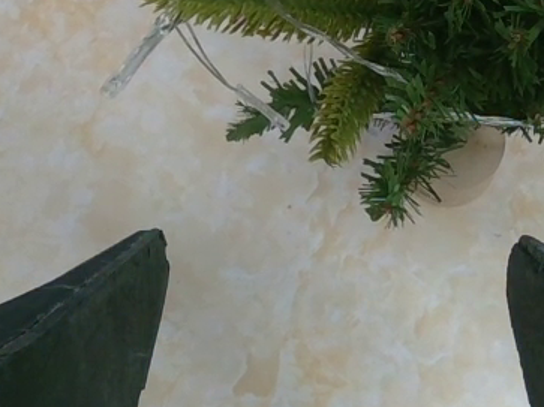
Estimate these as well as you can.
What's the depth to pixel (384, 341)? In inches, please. 18.5in.
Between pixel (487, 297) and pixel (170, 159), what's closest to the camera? Pixel (487, 297).
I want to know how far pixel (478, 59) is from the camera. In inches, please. 7.7in.
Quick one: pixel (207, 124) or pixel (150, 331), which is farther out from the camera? Pixel (207, 124).
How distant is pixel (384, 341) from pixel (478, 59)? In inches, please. 12.3in.
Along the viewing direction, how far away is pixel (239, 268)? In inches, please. 19.9in.
